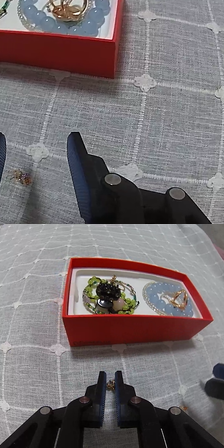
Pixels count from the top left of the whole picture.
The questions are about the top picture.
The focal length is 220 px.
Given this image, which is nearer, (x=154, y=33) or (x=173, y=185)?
(x=173, y=185)

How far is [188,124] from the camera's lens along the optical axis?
0.163m

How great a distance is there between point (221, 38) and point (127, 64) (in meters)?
0.101

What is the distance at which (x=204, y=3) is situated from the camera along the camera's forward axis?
0.199 meters

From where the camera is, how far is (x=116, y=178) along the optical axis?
88mm

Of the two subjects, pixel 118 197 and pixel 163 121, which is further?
pixel 163 121

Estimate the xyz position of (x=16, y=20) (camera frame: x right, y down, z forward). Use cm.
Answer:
(-7.5, -7.5, 15.4)

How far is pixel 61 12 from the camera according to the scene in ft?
0.479

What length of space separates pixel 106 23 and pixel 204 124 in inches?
4.20

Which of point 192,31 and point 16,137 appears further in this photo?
point 192,31

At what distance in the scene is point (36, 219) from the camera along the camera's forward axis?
5.58 inches

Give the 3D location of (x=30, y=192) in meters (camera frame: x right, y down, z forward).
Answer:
(-0.057, 0.062, 0.148)

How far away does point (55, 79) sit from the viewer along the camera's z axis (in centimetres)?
17.6

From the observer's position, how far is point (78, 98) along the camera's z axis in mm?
171

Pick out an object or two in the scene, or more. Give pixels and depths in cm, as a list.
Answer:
- grey bedspread (204, 92): 17.0 cm
- red box (34, 49): 14.7 cm

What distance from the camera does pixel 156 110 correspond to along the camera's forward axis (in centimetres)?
16.6

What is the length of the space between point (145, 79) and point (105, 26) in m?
0.054

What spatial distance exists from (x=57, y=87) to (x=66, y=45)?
0.159 feet
